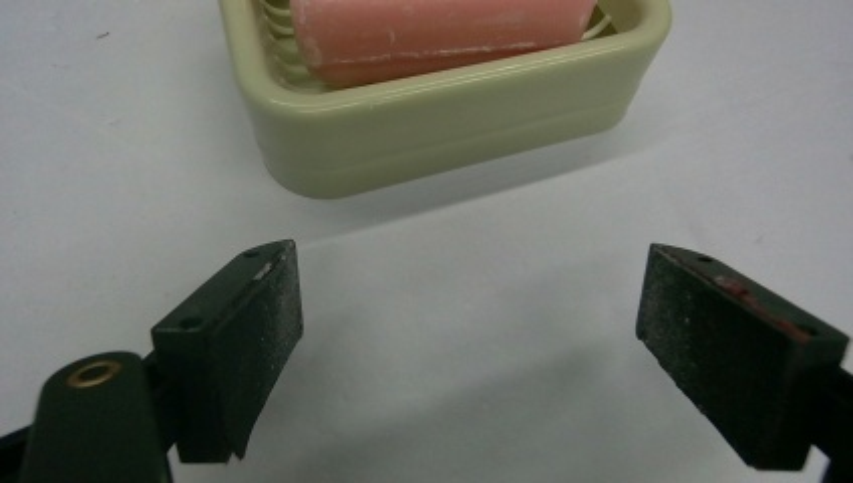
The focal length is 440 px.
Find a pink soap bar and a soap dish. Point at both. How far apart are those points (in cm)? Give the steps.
Pink soap bar: pixel (433, 31), depth ≈ 10.7 cm
Soap dish: pixel (453, 121), depth ≈ 11.6 cm
Gap in the image plane ≈ 2.1 cm
Depth gap = 11.6 - 10.7 = 0.9 cm
Total distance = √(gap in the image plane² + depth gap²) = √(2.1² + 0.9²) = 2.3 cm
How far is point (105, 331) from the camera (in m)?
0.11
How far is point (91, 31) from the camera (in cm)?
15.1
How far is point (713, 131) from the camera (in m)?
0.15
